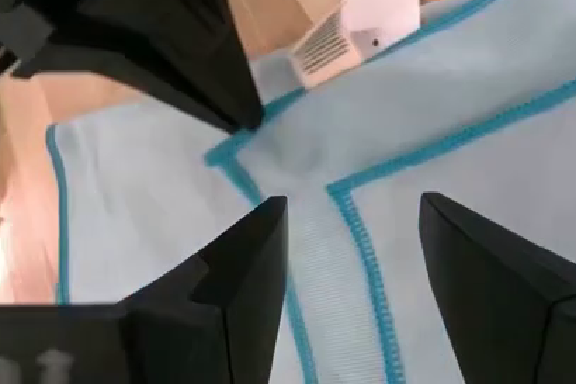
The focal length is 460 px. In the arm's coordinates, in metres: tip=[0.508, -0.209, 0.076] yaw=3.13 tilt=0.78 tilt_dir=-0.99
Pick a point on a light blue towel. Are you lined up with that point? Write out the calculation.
Light blue towel: at (544, 110)
Where the gripper would land if lowered straight down: (431, 230)
Gap right in the picture ≈ 0.045 m
Gap up in the picture ≈ 0.040 m
Picture right, in the arm's axes = (cos(yaw), sin(yaw)) = (cos(3.13), sin(3.13)) = (-1.000, 0.012)
Picture up, in the arm's axes = (-sin(yaw), cos(yaw)) = (-0.012, -1.000)
Move = gap right × picture right + gap up × picture up = 0.045 × (-1.000, 0.012) + 0.040 × (-0.012, -1.000) = (-0.045, -0.039) m
Goal = tip + move = (0.508, -0.209) + (-0.045, -0.039) = (0.463, -0.248) m
Distance to move = √((-0.045)² + (-0.039)²) = 0.060 m
Lined up (within 0.02 m)? 0.060 ≥ 0.02, so no
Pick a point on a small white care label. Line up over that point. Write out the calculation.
Small white care label: at (375, 18)
Where the gripper would land if lowered straight down: (431, 230)
Gap right in the picture ≈ -0.015 m
Gap up in the picture ≈ 0.089 m
Picture right, in the arm's axes = (cos(yaw), sin(yaw)) = (cos(3.13), sin(3.13)) = (-1.000, 0.012)
Picture up, in the arm's axes = (-sin(yaw), cos(yaw)) = (-0.012, -1.000)
Move = gap right × picture right + gap up × picture up = -0.015 × (-1.000, 0.012) + 0.089 × (-0.012, -1.000) = (0.014, -0.089) m
Goal = tip + move = (0.508, -0.209) + (0.014, -0.089) = (0.522, -0.298) m
Distance to move = √(0.014² + (-0.089)²) = 0.090 m
Lined up before moving (within 0.02 m)? 0.090 ≥ 0.02, so no
